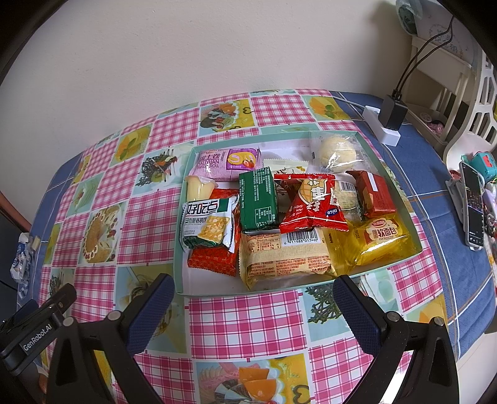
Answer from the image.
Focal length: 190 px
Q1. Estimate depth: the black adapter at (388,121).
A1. About 264 mm

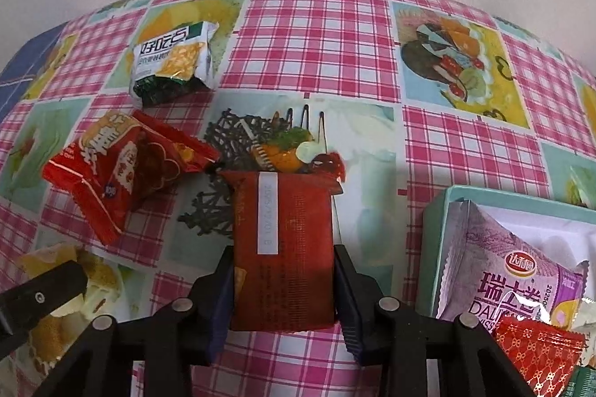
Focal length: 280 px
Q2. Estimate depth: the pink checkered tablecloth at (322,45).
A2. About 182 mm

